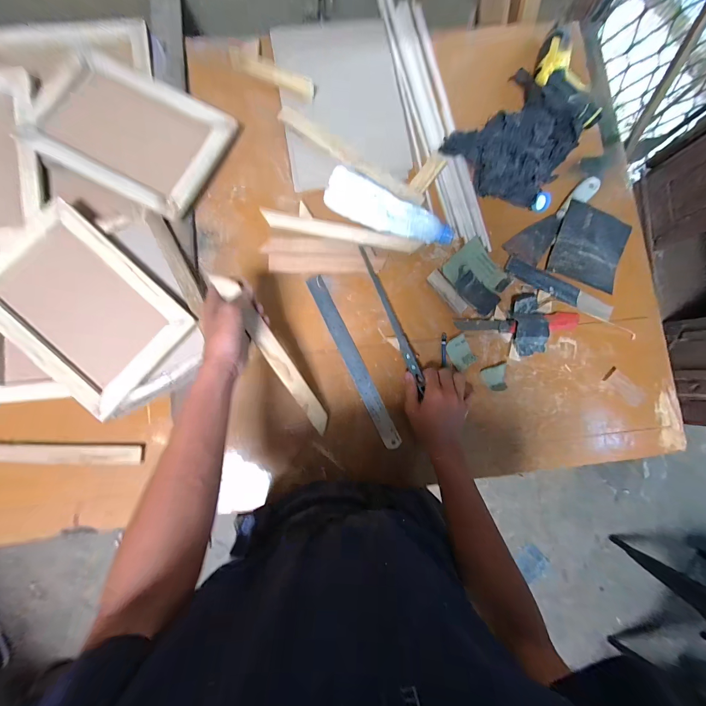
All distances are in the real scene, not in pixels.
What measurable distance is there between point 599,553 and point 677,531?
1.406 feet

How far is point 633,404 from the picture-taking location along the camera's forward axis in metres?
0.544

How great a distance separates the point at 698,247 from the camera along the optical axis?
1069mm

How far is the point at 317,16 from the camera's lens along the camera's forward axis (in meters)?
0.586

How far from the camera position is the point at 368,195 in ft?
1.677

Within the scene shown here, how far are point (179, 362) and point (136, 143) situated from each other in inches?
15.14

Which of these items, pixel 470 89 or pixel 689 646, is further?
pixel 689 646

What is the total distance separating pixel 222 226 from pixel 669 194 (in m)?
1.588

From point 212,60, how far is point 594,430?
95.2 centimetres

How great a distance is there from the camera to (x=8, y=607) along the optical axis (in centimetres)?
117.5

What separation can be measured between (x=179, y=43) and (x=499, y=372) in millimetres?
811

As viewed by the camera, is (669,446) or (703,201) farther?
(703,201)

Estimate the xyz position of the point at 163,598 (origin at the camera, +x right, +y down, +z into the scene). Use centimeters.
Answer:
(-16.8, 21.6, 27.2)

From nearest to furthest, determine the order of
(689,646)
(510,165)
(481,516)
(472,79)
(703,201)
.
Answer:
(481,516) < (510,165) < (472,79) < (703,201) < (689,646)

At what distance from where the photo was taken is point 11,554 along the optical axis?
1187mm

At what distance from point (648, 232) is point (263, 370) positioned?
5.232 ft

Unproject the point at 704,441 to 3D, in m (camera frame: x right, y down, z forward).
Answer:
(1.545, 0.391, 1.345)

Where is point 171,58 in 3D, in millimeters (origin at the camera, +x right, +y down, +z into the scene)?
(-317, -516, 537)

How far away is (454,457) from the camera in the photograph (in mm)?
446

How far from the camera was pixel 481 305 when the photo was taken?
1.782 feet

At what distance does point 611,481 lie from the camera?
131.0 centimetres

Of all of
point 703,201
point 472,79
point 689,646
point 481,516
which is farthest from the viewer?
point 689,646

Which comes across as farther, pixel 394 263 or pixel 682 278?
pixel 682 278
